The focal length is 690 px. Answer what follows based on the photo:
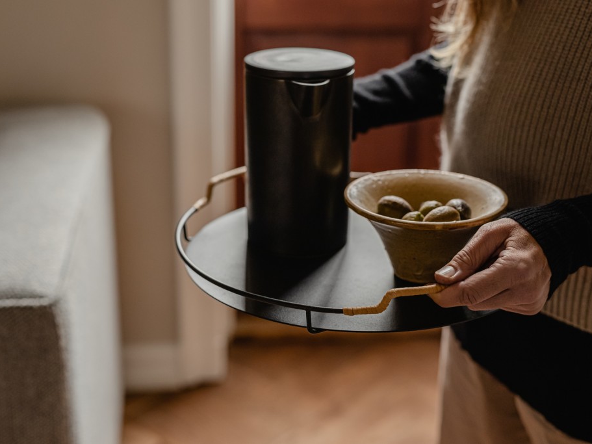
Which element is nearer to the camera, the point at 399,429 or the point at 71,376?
the point at 71,376

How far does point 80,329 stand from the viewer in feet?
3.11

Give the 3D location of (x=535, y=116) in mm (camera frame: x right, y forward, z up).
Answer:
(267, 759, 118)

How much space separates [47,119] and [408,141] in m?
0.97

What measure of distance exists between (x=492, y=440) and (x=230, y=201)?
39.5 inches

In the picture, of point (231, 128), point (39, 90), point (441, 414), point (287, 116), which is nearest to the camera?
point (287, 116)

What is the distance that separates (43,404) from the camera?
2.58ft

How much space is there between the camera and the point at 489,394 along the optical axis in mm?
929

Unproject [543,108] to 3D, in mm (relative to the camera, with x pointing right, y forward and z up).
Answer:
(274, 756, 125)

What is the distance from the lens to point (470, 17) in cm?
83

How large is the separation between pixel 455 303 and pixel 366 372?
1.31 meters

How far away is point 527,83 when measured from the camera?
30.2 inches

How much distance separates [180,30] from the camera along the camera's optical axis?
4.61 ft

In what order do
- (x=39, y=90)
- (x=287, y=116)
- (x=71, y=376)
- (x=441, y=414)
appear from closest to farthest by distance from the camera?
1. (x=287, y=116)
2. (x=71, y=376)
3. (x=441, y=414)
4. (x=39, y=90)

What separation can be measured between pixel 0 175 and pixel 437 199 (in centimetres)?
65

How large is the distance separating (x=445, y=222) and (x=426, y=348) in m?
1.38

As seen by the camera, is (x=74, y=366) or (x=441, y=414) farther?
(x=441, y=414)

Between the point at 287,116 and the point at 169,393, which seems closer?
the point at 287,116

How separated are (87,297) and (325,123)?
0.57 metres

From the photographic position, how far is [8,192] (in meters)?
0.95

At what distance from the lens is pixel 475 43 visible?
850 mm

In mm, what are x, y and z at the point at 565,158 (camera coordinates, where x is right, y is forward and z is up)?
(296, 749, 69)

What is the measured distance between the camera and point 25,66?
1.41m
